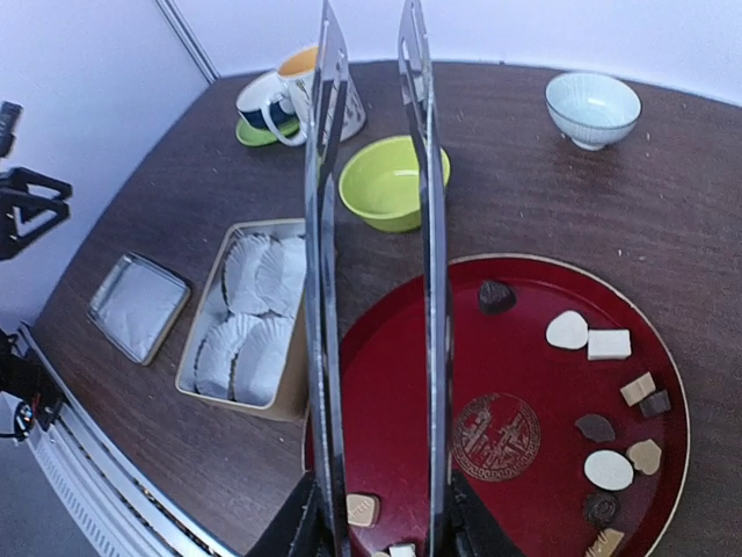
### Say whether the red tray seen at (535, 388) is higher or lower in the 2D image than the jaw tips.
In the 2D image, the red tray seen at (535, 388) appears higher than the jaw tips.

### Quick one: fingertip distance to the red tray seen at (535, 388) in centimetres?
Roughly 23.1 cm.

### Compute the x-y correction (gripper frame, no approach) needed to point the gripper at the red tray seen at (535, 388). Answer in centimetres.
Move the gripper 12.2 cm right and 10.9 cm down.

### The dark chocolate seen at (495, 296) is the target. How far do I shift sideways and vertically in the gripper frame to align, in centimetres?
Shift 9.7 cm right and 5.8 cm down.

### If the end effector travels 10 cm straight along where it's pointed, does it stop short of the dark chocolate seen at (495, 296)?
yep

